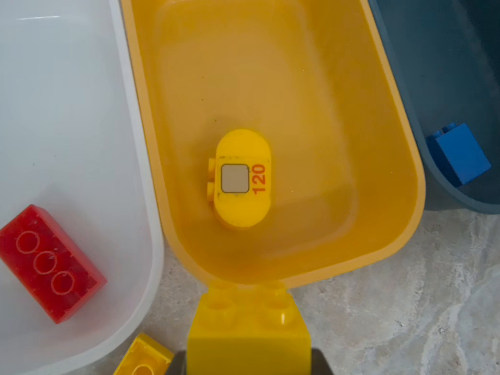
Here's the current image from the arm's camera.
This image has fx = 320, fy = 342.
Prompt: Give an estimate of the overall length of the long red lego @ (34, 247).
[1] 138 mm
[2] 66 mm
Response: [2]

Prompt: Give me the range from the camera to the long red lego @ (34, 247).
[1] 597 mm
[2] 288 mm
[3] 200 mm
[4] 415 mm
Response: [3]

